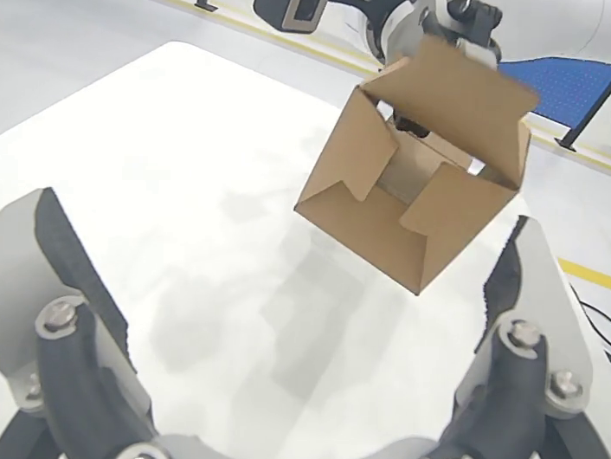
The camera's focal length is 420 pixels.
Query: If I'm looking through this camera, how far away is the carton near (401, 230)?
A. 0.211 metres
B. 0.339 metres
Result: A
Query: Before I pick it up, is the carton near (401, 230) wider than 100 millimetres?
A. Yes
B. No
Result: B
